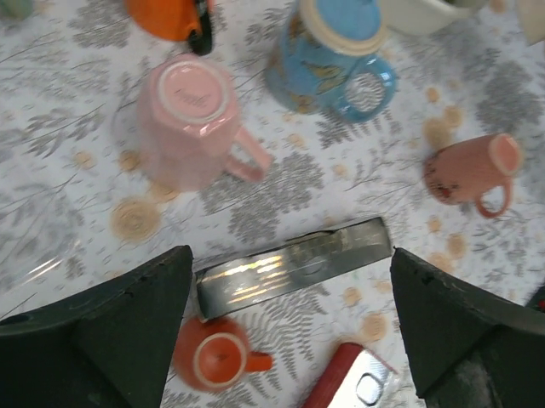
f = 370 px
Estimate, in the real 3D scene, the distance from pixel (216, 314) to pixel (152, 266). Answer in centimeters.
18.0 cm
need distance pixel (30, 303) to pixel (237, 308)
Answer in centimeters.
16.2 cm
Figure out the depth difference between pixel (167, 20) and the closer pixel (475, 365)
Answer in centimeters.
27.8 cm
what is distance of pixel (237, 308) to the camera
Answer in centimeters.
29.1 cm
In terms of distance to the camera, which is greater: pixel (216, 314) or pixel (368, 97)?
Pixel (368, 97)
Is pixel (30, 303) or is pixel (152, 266) the farther one from the camera?
Pixel (30, 303)
